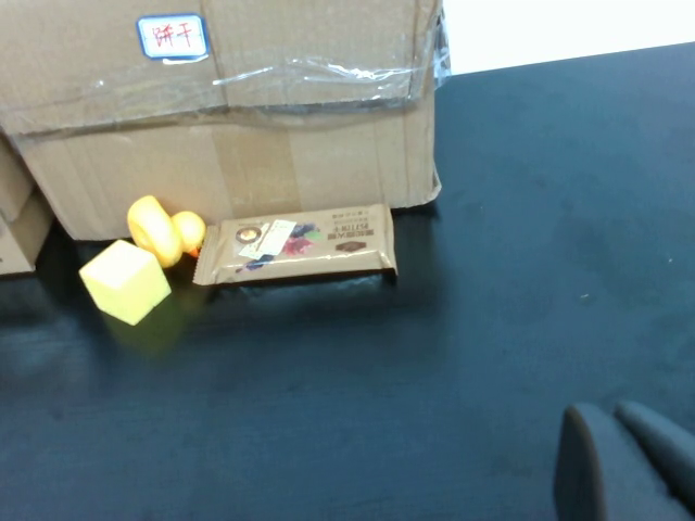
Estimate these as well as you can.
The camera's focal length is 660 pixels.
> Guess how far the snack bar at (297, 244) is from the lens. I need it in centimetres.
45.0 cm
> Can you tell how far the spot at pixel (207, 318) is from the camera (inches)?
17.1 in
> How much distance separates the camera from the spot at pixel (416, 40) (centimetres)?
39.2 cm
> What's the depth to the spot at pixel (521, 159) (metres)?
0.528 m
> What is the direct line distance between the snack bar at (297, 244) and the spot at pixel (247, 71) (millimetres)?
117 mm
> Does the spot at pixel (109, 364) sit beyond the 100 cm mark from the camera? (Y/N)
N
